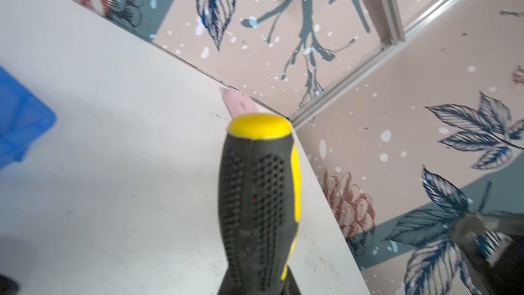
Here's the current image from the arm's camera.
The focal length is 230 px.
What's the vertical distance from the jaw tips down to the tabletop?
approximately 0.175 meters
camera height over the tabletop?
approximately 0.245 meters
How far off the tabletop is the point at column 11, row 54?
approximately 0.000 meters
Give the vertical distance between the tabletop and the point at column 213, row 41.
approximately 0.055 meters
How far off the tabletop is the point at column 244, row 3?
approximately 0.158 meters
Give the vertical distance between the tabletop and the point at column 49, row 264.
approximately 0.000 meters
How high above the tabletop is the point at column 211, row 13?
approximately 0.098 meters
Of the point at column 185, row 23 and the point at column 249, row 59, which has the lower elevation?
the point at column 185, row 23
